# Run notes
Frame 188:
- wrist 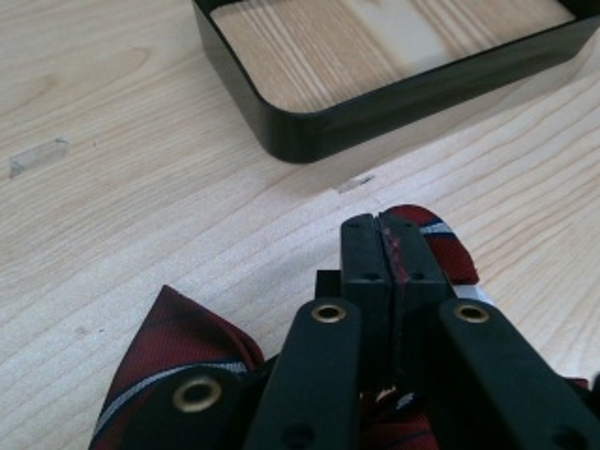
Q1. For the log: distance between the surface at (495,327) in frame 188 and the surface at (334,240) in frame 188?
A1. 9.5cm.

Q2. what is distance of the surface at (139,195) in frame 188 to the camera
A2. 16.3cm.

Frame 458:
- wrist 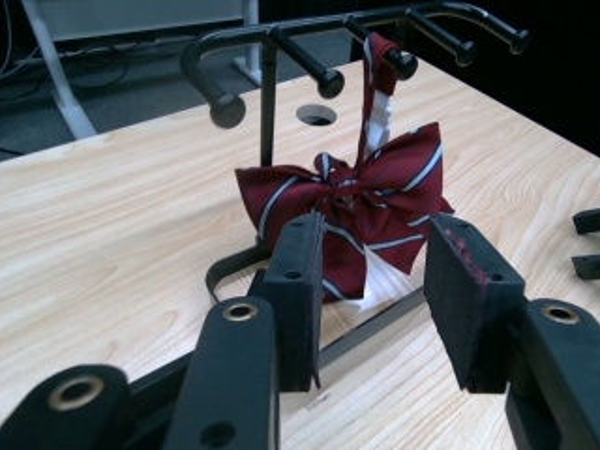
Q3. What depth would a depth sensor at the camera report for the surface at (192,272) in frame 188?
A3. 15.0cm.

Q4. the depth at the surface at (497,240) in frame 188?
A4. 16.0cm.

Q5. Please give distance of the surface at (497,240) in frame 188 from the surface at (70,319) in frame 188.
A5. 16.0cm.

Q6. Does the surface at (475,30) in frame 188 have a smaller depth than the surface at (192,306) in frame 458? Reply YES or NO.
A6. YES.

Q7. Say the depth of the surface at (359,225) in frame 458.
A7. 26.5cm.

